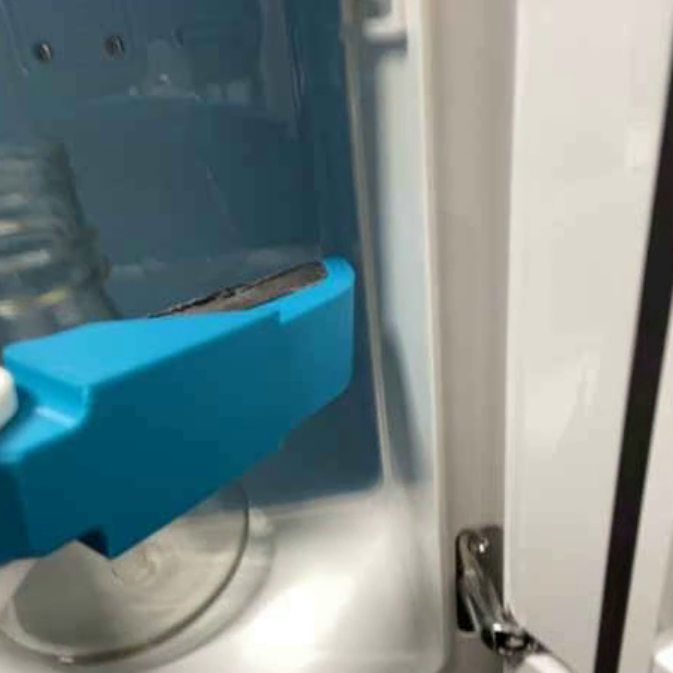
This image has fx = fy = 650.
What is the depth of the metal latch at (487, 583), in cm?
15.5
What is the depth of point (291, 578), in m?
0.217
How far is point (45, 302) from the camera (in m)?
0.167
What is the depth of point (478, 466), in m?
0.148
